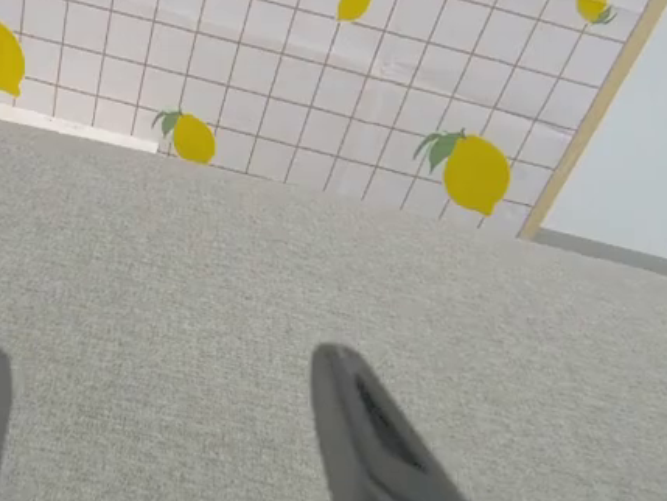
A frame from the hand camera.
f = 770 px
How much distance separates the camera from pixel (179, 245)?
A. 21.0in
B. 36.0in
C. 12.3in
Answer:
C.
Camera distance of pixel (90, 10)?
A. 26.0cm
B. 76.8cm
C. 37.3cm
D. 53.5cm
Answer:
B.
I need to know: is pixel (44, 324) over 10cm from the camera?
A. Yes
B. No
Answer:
A.
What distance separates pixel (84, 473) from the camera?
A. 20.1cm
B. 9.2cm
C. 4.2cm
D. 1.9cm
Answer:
A.
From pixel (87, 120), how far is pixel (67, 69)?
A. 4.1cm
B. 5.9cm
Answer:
B.
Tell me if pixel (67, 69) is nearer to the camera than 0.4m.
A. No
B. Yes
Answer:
A.
